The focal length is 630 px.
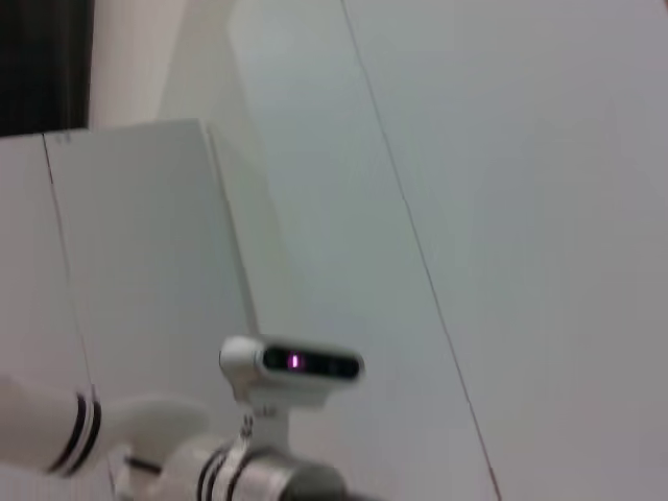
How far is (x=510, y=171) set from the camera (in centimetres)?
56.9

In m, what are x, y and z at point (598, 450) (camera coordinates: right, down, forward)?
(0.219, 0.169, 0.543)

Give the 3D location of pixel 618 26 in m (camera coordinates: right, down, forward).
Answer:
(0.195, -0.159, 0.449)

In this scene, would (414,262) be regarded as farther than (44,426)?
Yes

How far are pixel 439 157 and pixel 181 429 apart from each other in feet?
1.192

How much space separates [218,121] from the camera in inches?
47.59

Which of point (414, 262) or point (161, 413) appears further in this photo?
point (414, 262)

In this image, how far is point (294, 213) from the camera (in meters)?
0.982

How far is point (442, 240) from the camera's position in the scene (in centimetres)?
67.5

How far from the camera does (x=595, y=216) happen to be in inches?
19.72

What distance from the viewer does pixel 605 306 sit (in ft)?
1.668

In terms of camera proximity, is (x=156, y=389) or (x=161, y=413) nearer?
(x=161, y=413)

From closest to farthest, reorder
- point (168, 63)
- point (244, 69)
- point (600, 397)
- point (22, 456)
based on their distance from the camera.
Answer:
point (22, 456) < point (600, 397) < point (244, 69) < point (168, 63)

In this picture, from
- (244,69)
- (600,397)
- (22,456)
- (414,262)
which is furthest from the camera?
(244,69)

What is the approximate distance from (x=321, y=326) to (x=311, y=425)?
214 millimetres

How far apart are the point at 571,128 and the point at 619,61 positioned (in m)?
0.065

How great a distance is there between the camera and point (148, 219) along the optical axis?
1233mm

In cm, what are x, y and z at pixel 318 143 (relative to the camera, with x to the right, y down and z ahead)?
(-3.0, -15.0, 87.1)

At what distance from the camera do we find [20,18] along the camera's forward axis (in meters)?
2.503

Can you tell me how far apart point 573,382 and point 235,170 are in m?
0.791

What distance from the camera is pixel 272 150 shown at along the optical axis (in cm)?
100.9

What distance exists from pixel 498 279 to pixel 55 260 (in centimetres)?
86.7

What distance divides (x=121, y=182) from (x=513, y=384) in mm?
890
